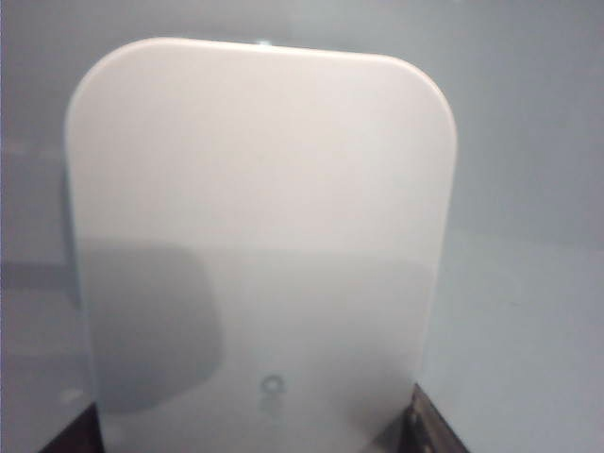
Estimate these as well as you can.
camera-to-surface at (335, 239) distance: 3.3 inches.
white rounded whiteboard eraser position in the image: (260, 237)
